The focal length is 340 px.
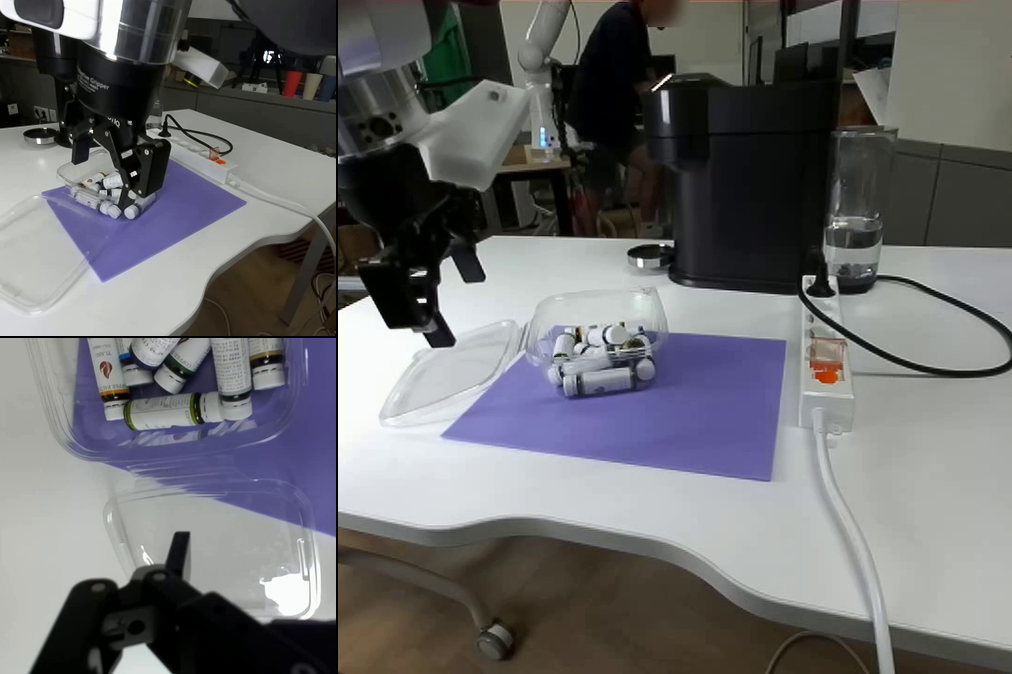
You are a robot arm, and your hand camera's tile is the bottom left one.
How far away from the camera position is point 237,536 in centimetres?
29.7

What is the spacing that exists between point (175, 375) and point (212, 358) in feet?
0.103

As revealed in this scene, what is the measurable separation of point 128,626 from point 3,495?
0.337m

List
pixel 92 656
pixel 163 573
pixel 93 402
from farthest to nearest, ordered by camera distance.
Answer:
pixel 93 402 → pixel 163 573 → pixel 92 656

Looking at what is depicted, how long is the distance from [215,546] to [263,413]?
4.94 inches

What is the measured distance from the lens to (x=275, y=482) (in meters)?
0.267

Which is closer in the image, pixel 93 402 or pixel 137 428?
pixel 137 428

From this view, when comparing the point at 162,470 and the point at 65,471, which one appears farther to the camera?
the point at 65,471

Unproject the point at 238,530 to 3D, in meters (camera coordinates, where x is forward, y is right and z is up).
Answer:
(0.295, 0.062, -0.022)

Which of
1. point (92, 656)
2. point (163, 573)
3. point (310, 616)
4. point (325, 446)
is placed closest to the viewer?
point (92, 656)

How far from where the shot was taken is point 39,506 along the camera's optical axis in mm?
388

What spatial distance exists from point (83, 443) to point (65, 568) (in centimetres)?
14.6

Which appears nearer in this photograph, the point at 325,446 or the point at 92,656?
the point at 92,656

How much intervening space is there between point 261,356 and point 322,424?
67 mm

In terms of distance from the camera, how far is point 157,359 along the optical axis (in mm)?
244

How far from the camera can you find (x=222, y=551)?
30.8 cm

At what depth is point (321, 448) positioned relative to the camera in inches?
9.60

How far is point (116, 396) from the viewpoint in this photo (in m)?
0.281

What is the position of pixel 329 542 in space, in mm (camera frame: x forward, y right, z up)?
(261, 130, -29)

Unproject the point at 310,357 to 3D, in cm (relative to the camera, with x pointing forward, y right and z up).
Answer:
(23.1, 10.0, 10.6)

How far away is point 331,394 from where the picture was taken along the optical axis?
0.759 feet

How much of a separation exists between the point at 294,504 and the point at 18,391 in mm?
279

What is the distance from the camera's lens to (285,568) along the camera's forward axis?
0.936 feet
